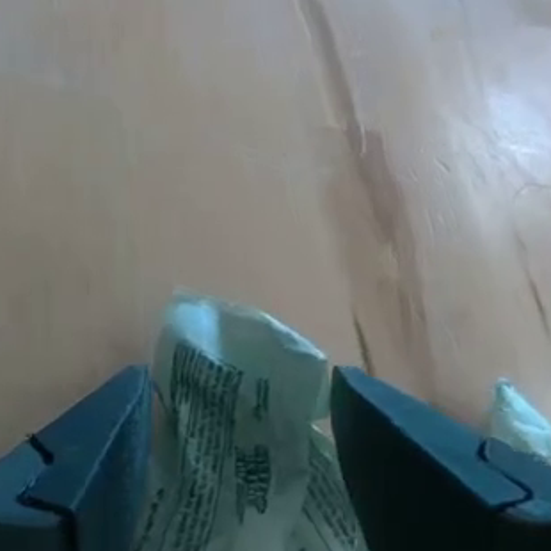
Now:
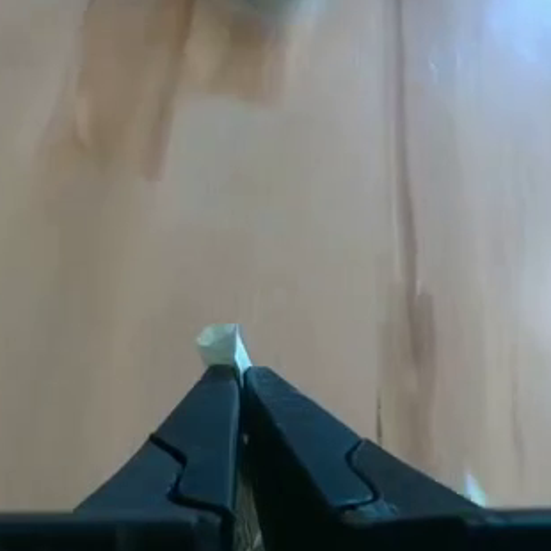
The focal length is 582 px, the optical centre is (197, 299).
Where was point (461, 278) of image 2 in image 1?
[412, 103]
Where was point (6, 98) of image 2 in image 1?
out of view
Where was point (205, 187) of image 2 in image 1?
[12, 42]
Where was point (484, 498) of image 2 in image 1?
[519, 394]
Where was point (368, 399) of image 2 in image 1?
[336, 301]
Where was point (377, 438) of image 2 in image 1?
[362, 354]
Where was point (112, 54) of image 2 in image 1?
out of view
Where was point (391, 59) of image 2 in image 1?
out of view
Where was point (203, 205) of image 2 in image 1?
[15, 69]
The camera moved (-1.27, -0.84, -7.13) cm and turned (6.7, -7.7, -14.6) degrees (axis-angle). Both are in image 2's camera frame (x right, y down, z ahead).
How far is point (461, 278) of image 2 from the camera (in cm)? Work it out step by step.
Match in image 1: (412, 103)
Lens distortion: small
Without the rotation = (412, 103) rotated by (-6.7, 7.7, 14.6) degrees = (535, 237)
Shift in x = 535 - 461 = 74 px
Pixels from centre = 535 - 197 = 338 px
Depth = (focal length × move right - pixels from centre × move ahead) / shift = (582 × (-1.27) - 338 × (-7.13)) / 74 = (-739.14 - (-2409.94)) / 74 = 1670.8 / 74 = 22.6 cm
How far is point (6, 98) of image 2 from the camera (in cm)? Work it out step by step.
Match in image 1: out of view, so can't triangulate
Estimated depth ≈ 20.6 cm
